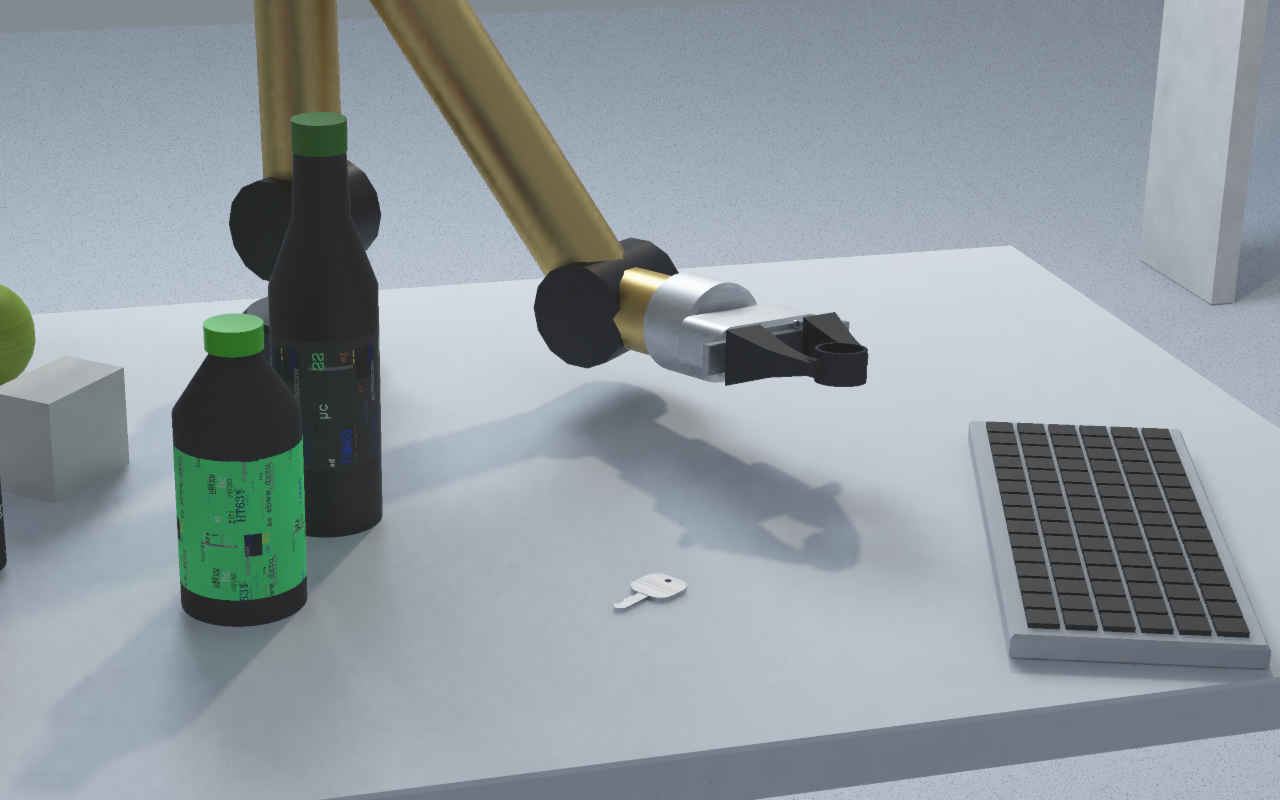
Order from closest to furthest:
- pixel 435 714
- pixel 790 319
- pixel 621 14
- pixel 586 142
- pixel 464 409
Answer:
pixel 435 714
pixel 790 319
pixel 464 409
pixel 586 142
pixel 621 14

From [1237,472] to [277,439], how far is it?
0.598 m

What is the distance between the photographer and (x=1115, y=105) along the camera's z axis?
5.159 metres

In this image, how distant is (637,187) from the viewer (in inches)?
176.32

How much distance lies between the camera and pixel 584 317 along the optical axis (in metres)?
1.520

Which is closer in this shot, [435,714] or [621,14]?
[435,714]

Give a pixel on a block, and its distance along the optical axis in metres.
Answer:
(62,428), 1.372 metres

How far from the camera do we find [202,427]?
1.200m

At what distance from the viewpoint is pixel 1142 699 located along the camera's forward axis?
3.890 ft

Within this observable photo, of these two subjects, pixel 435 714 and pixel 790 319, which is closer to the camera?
pixel 435 714

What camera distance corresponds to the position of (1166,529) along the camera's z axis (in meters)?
1.335

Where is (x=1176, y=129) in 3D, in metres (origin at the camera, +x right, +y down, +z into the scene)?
(0.878, -0.443, 3.951)

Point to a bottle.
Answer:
(329, 334)

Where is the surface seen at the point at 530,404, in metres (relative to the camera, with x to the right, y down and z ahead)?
(-0.070, 0.003, 1.542)

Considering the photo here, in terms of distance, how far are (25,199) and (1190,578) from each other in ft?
11.086

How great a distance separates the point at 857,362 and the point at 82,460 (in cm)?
45.0

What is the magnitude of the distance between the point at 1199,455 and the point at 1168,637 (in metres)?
0.293

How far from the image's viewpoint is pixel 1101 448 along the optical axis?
144.9cm

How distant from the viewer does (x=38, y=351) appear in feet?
5.302
